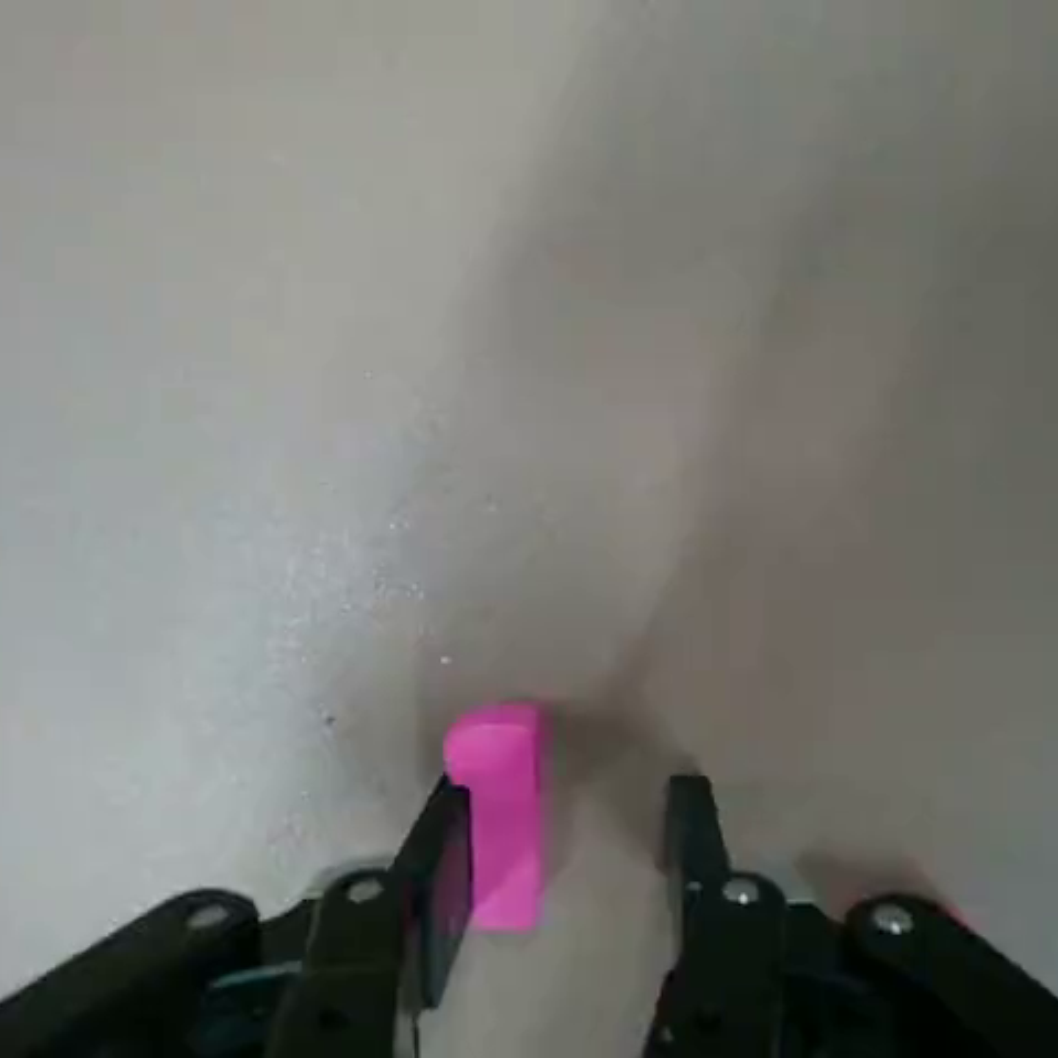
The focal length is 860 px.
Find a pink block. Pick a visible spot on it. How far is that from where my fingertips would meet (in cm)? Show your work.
Where the fingertips would meet: at (578, 818), depth: about 15.6 cm
Pink block: at (494, 743), depth: about 14.6 cm
Forward = object depth - fingertip depth = 14.6 - 15.6 = -1.0 cm
Right of the fingertips: about -1.4 cm
Down from the fingertips: about -1.6 cm
Total distance = sqrt(forward^2 + right^2 + down^2) = sqrt((-1.0)^2 + (-1.4)^2 + (-1.6)^2) = 2.3 cm
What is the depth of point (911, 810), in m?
0.155
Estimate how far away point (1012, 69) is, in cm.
13.8
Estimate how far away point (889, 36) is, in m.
0.138
